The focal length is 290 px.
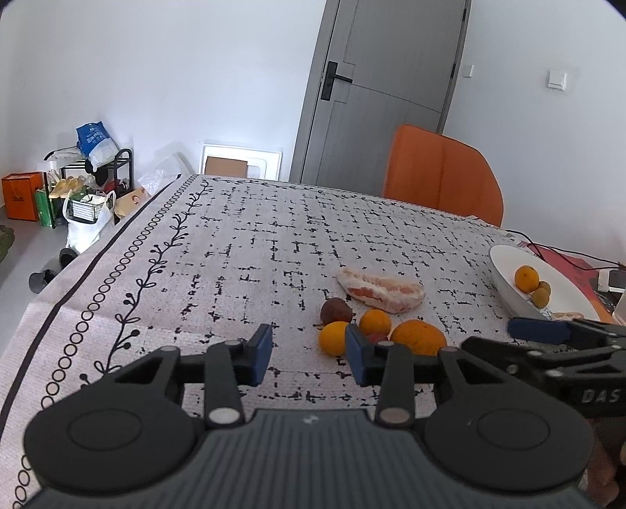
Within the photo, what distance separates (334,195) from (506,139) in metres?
1.133

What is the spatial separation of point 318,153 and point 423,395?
1585 mm

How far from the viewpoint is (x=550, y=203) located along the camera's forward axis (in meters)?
0.816

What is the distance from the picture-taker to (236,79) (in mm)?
1319

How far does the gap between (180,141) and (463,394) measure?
176.2cm

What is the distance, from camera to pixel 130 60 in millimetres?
1127

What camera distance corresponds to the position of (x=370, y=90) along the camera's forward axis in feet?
4.639

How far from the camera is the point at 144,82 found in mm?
1225

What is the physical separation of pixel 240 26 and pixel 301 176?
96.6 centimetres

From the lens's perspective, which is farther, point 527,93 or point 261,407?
point 527,93

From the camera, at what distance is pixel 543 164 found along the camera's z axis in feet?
2.739

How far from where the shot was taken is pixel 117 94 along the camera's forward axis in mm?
1223

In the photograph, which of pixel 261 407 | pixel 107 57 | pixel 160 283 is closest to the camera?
pixel 261 407

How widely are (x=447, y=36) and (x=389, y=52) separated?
0.433 meters

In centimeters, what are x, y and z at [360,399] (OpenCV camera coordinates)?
(3.1, 8.5, 16.4)

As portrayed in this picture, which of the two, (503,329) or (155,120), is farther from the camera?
(155,120)

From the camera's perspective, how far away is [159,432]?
0.159 ft

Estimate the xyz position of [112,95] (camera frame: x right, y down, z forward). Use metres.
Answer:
(-1.181, -0.987, 1.214)

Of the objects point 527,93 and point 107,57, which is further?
point 107,57

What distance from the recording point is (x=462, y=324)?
0.246m

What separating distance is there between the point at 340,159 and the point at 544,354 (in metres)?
1.652

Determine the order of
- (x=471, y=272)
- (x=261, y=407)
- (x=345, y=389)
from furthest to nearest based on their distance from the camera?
(x=471, y=272) > (x=345, y=389) > (x=261, y=407)

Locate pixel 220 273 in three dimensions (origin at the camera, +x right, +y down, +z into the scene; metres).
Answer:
(-0.076, 0.010, 0.235)
